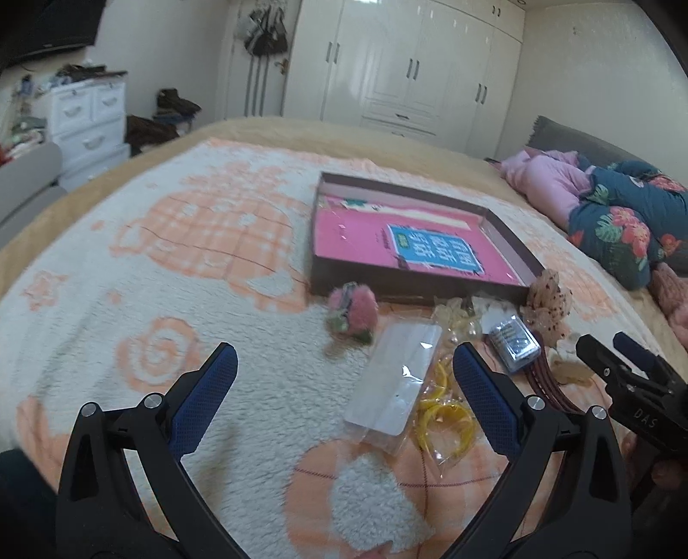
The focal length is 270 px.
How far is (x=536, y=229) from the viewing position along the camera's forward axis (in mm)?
529

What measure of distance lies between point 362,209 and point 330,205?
47mm

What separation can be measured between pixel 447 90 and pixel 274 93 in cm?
187.9

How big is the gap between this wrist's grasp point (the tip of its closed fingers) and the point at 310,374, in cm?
4.2

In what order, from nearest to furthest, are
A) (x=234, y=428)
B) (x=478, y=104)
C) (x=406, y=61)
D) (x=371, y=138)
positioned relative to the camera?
1. (x=234, y=428)
2. (x=371, y=138)
3. (x=406, y=61)
4. (x=478, y=104)

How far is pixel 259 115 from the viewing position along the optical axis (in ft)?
8.561

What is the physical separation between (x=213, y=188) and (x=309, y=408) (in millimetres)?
346

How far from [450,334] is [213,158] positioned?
539 mm

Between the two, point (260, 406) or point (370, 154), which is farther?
point (370, 154)

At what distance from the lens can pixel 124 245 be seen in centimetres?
21.1

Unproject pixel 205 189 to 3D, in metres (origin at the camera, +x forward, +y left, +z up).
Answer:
(0.344, 0.206, 0.127)

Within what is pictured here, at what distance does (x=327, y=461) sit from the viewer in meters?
0.113

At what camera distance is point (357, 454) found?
11.8 cm

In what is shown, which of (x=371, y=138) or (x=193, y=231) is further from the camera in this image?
(x=371, y=138)

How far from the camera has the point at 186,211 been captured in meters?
0.287

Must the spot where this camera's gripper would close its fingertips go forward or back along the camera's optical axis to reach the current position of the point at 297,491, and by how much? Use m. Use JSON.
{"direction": "back", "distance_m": 0.034}

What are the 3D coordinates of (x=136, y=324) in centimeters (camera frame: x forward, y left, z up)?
(14.8, 15.2, -3.7)

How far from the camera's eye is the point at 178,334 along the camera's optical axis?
153 mm

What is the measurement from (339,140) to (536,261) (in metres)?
0.792

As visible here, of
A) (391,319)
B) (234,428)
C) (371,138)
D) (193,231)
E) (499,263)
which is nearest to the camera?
(234,428)

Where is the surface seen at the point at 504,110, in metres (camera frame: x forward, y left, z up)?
(2.100, -1.761, 1.793)

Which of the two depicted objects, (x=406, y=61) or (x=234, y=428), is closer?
(x=234, y=428)

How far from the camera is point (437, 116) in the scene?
2232 mm

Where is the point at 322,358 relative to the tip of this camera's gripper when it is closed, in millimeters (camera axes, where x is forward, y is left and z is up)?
(36, 14, -20)

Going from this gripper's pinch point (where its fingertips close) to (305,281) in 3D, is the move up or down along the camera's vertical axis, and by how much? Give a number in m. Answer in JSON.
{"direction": "up", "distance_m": 0.029}

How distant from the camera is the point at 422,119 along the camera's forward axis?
2.263m

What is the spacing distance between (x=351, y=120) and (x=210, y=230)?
2500 millimetres
